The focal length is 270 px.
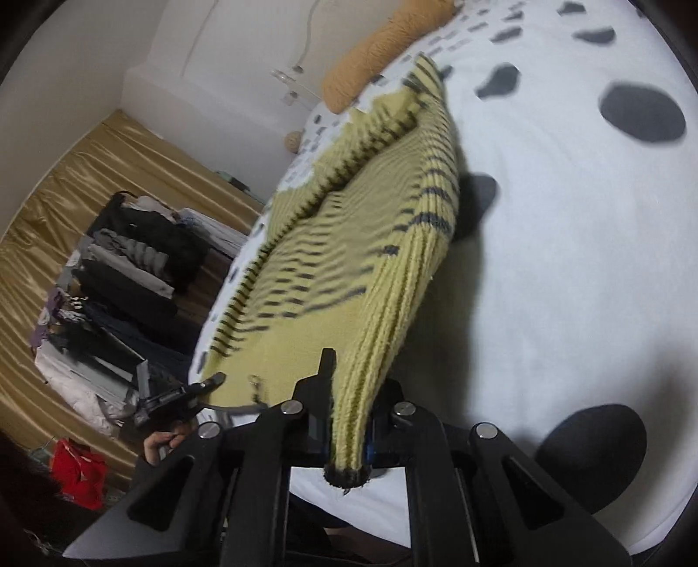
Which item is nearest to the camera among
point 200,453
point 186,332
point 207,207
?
point 200,453

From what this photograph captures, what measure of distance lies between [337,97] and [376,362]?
1339mm

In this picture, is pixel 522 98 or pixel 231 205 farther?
pixel 231 205

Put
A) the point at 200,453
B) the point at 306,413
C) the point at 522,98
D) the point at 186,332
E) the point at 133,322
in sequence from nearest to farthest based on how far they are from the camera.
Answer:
the point at 200,453 < the point at 306,413 < the point at 522,98 < the point at 133,322 < the point at 186,332

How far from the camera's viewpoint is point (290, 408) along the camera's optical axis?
0.078 metres

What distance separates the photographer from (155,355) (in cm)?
108.4

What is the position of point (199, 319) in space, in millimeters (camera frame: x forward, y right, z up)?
(1748, -1070, -224)

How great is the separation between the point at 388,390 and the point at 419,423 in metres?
0.021

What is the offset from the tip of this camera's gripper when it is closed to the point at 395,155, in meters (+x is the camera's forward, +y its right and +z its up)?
(0.126, 0.050, 0.177)

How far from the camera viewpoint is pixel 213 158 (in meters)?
2.003

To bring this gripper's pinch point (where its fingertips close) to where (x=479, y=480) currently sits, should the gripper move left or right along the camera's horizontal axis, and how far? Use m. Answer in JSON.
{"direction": "right", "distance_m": 0.033}

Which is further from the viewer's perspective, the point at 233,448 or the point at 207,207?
the point at 207,207

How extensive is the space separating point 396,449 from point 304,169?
918 mm

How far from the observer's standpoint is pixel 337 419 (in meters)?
0.075

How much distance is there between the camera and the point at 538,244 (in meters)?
0.091

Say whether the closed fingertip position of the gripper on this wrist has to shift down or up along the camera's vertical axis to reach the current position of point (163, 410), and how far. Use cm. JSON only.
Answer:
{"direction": "down", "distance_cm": 13.6}

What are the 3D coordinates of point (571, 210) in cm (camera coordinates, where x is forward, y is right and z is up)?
(7.9, 9.4, 3.3)

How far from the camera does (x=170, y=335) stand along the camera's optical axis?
121.8 centimetres

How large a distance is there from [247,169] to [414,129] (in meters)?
2.281

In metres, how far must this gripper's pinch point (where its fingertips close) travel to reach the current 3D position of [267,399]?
0.116

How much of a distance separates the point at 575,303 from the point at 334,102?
53.38 inches

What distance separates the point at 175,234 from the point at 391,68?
1.406m

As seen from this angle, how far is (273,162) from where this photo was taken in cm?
211.3

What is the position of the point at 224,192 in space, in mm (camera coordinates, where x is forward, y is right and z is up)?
(2043, -1049, 832)

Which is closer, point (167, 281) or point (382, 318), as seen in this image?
point (382, 318)

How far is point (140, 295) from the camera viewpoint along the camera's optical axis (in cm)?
110.2

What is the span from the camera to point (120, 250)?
3.623 ft
